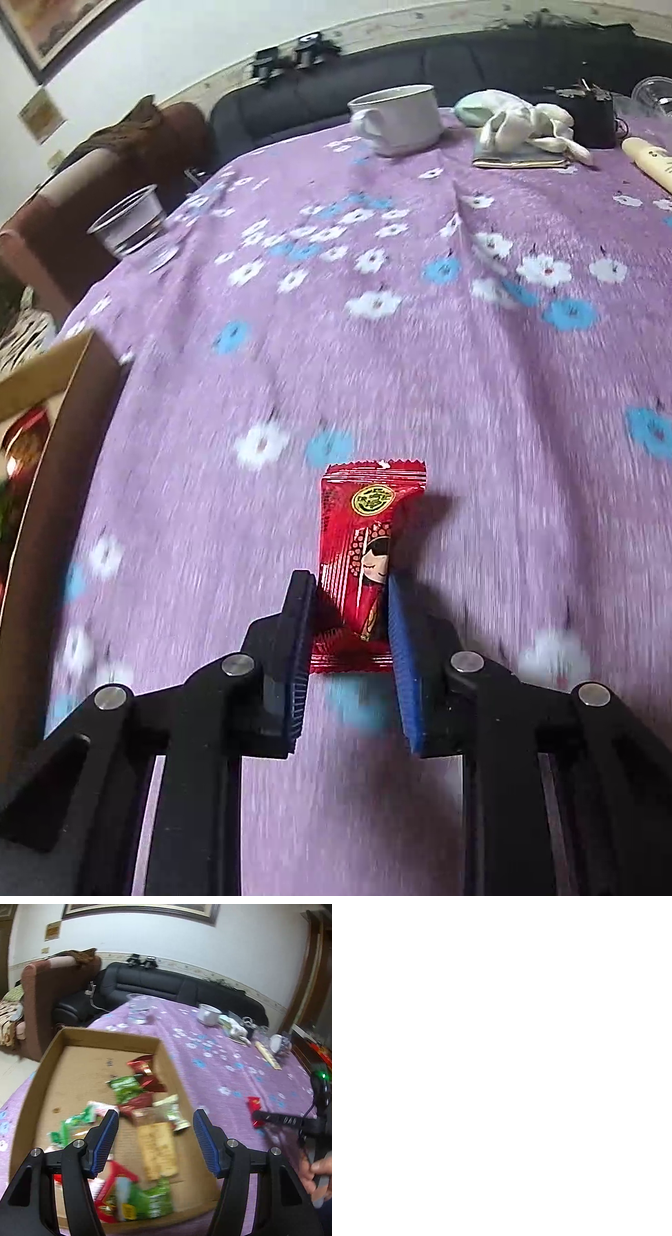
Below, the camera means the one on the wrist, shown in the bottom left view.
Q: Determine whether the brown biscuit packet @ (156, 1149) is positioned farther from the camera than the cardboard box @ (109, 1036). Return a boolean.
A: false
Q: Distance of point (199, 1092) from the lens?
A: 0.273 m
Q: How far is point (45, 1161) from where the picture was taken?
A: 0.056 m
